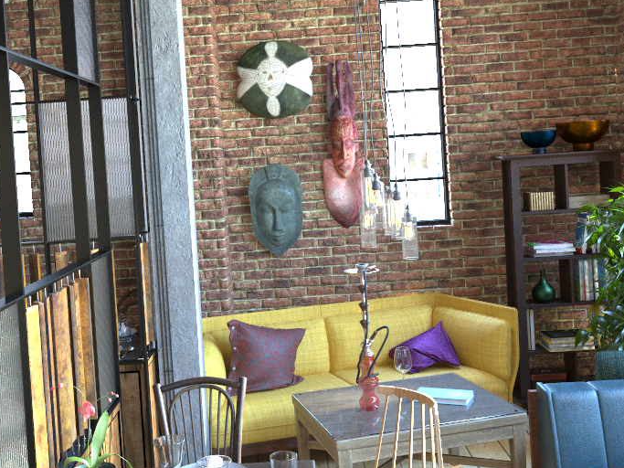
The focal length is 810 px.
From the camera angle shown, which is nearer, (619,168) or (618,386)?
(618,386)

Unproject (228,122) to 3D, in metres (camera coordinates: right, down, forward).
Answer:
(-0.57, -0.77, 5.47)

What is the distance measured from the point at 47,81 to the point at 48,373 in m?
3.50

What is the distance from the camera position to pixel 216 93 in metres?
5.11

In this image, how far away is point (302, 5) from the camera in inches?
213

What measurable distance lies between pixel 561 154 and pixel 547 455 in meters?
2.53

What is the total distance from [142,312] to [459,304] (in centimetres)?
239

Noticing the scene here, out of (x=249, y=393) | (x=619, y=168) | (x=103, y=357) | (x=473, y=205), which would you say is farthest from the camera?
(x=473, y=205)

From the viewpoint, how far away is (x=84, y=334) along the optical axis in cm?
282

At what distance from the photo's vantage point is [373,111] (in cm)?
549

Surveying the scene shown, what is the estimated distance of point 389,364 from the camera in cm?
533

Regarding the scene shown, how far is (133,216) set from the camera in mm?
3761

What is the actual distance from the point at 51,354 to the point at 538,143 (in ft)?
12.0

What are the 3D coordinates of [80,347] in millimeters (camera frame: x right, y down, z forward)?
(-785, 386, 2726)

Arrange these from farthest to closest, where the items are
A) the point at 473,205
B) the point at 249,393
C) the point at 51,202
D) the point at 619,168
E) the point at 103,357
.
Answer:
the point at 473,205
the point at 619,168
the point at 249,393
the point at 51,202
the point at 103,357

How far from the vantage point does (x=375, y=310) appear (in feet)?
18.0

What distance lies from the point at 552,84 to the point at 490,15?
24.7 inches

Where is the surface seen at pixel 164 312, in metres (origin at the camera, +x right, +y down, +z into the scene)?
(-0.74, 0.39, 4.05)

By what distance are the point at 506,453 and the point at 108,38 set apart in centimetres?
365

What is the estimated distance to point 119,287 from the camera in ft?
18.2

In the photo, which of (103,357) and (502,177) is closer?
(103,357)

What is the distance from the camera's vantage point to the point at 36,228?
5.51 m

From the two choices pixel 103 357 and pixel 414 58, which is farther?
pixel 414 58
